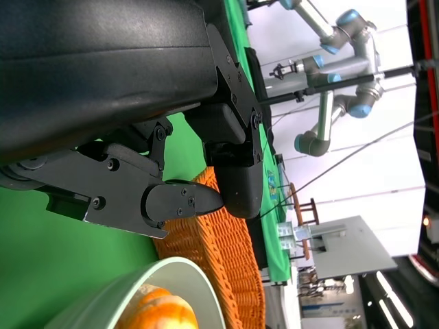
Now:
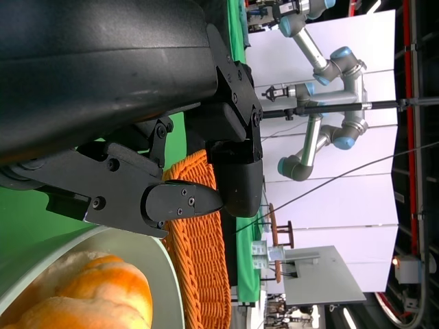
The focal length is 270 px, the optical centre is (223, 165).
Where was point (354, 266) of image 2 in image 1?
[383, 232]
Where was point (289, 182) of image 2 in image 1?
[308, 158]
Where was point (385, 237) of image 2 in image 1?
[413, 200]
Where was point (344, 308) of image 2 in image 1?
[378, 272]
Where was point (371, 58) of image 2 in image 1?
[381, 17]
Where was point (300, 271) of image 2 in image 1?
[328, 245]
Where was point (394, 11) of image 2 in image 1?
out of view
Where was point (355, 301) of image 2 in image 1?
[386, 269]
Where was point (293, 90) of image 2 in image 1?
[301, 65]
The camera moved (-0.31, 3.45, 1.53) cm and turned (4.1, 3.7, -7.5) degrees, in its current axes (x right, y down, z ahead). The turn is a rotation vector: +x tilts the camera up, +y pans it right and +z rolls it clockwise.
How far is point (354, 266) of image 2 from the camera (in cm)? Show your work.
Match in image 1: (383, 232)
Lens distortion: small
With the camera's turn undone = (383, 232) rotated by (-4.1, -3.7, 7.5) degrees = (353, 269)
Parallax in y = 269 − 266 = 3 px, too small to triangulate
Depth by eye ≈ 219.1 cm
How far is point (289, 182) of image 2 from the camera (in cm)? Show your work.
Match in image 1: (308, 158)
Lens distortion: small
With the camera's turn undone = (308, 158) rotated by (-4.1, -3.7, 7.5) degrees = (288, 187)
Parallax in y = 187 − 182 = 5 px, too small to triangulate
Depth by eye ≈ 218.6 cm
